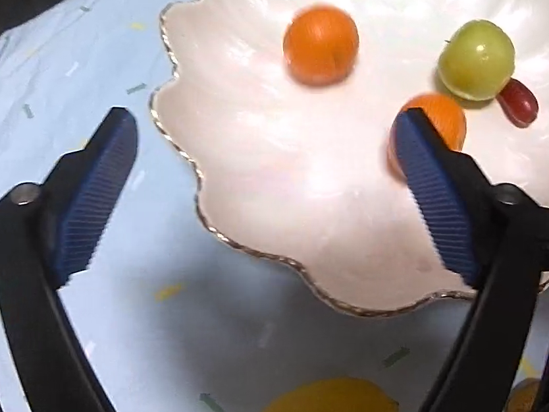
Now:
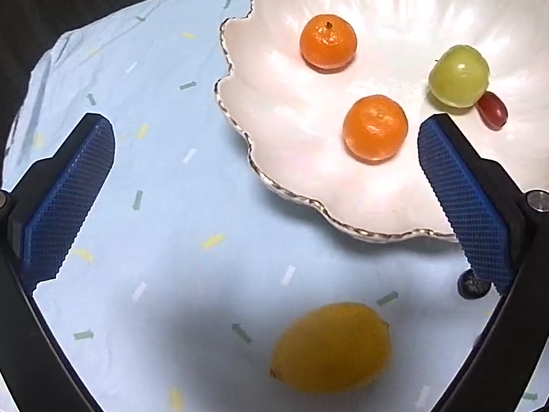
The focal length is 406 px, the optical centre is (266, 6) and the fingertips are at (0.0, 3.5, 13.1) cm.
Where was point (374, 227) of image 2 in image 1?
[375, 301]
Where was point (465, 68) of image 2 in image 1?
[484, 50]
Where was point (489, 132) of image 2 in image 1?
[515, 131]
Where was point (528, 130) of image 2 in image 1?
out of view
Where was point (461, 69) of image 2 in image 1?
[480, 51]
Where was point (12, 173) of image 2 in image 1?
out of view
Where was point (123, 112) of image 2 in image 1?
[62, 124]
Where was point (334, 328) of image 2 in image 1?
[327, 410]
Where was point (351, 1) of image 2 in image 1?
out of view
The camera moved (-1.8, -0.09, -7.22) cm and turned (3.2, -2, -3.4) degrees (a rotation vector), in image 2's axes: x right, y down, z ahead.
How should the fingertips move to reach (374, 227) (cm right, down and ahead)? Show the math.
In image 1: (375, 301)
Lens distortion: too large to triangulate
Depth ≈ 18.9 cm
Right of the camera ≈ 5.8 cm
Down from the camera ≈ 11.9 cm
From the fingertips = (right, down, depth) - fingertips = (5.8, 11.9, 18.9) - (0.0, 3.5, 13.1) = (5.8, 8.4, 5.8) cm
Between the fingers? no
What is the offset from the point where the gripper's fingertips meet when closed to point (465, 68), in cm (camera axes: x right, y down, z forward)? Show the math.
In image 1: (484, 50)
Lens distortion: large, but it has little effect on this depth
With the camera's turn undone = (484, 50) rotated by (-3.2, 2, 3.4) degrees = (501, 88)
Shift in x = 501 - 465 = 36 px
Pixels from centre = 501 - 266 = 235 px
Depth = (focal length × move right - pixels from centre × move ahead) / shift = (406 × (-1.8) - 235 × (-7.22)) / 36 = (-730.8 - (-1696.7)) / 36 = 965.9 / 36 = 26.8 cm
Right of the camera ≈ 14.4 cm
Down from the camera ≈ 4.6 cm
From the fingertips = (right, down, depth) - fingertips = (14.4, 4.6, 26.8) - (0.0, 3.5, 13.1) = (14.4, 1.1, 13.7) cm
Between the fingers? no
